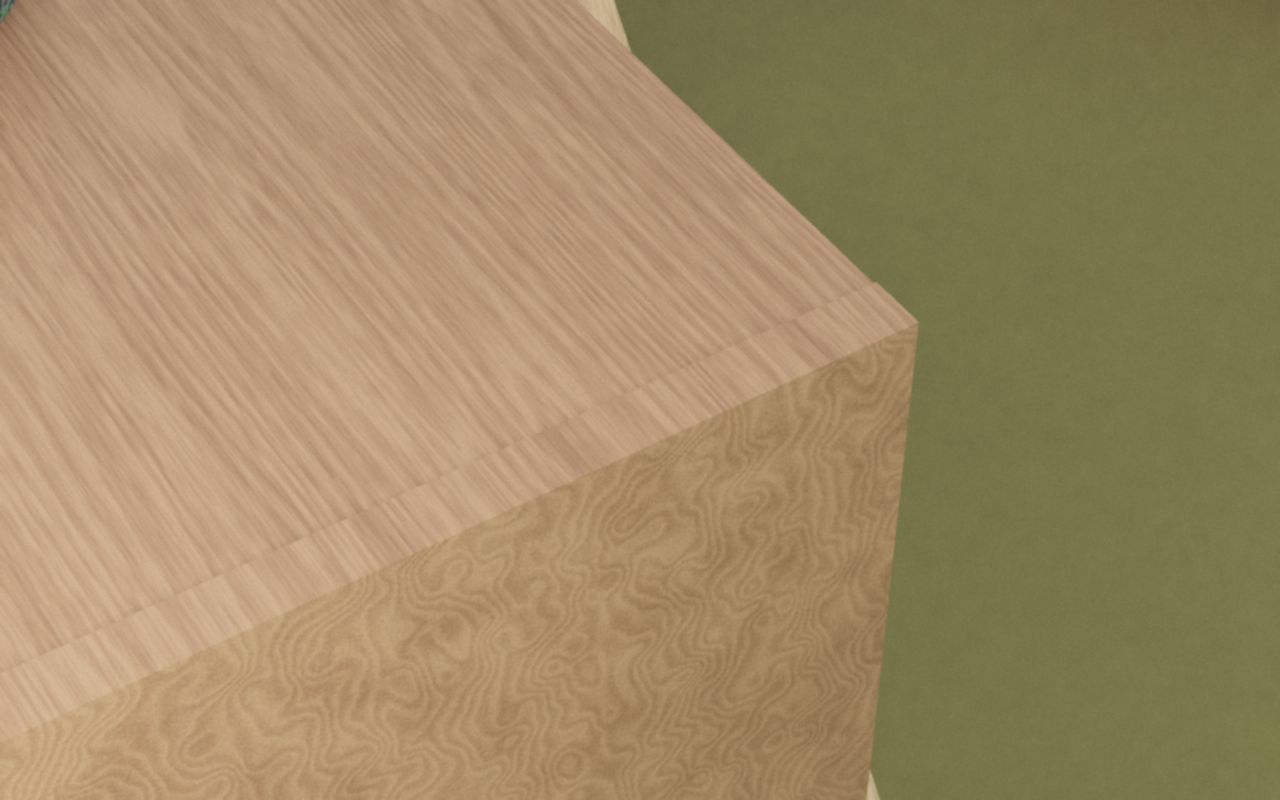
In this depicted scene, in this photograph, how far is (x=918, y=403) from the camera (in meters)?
2.594

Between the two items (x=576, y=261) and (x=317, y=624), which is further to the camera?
(x=576, y=261)

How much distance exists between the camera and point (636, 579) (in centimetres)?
65.2

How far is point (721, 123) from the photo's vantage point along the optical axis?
9.519ft

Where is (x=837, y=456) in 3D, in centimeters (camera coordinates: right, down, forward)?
(5.0, 1.4, 66.8)

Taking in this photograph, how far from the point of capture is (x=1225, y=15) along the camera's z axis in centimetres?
304.7

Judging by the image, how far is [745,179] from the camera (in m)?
0.691

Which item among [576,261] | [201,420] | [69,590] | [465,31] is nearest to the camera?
[69,590]

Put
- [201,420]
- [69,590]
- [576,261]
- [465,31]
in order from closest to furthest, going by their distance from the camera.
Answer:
[69,590] < [201,420] < [576,261] < [465,31]

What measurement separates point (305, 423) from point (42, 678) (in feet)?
0.303

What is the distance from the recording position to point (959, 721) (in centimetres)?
231.4

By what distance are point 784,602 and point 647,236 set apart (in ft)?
0.339

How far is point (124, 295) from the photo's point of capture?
65.8 centimetres

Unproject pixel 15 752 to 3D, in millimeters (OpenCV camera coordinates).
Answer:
(-132, 75, 562)

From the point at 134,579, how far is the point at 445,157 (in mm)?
160

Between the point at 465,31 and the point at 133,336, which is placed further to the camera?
the point at 465,31

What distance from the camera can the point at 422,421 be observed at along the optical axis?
627 millimetres

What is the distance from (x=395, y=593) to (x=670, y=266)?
0.119 metres

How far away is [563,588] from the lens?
637 millimetres

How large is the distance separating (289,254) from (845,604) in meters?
0.176

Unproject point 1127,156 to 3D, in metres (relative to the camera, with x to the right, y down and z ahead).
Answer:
(0.526, -0.263, 2.865)

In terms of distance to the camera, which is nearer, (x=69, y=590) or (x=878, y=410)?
(x=69, y=590)
